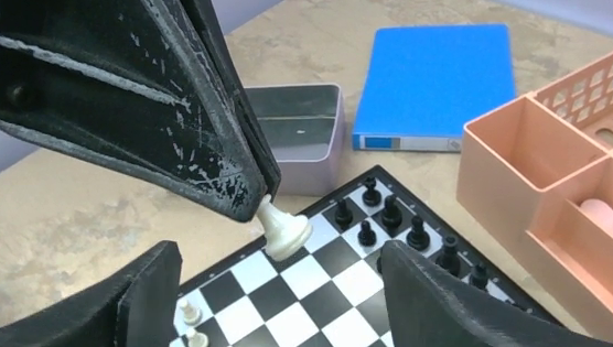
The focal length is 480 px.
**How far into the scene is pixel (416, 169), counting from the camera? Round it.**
Looks like 48cm.

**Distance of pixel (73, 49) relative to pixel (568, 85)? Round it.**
Around 40cm.

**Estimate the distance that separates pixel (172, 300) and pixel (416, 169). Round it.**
38cm

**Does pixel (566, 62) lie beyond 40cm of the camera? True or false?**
True

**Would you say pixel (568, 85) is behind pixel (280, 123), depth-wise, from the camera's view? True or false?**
False

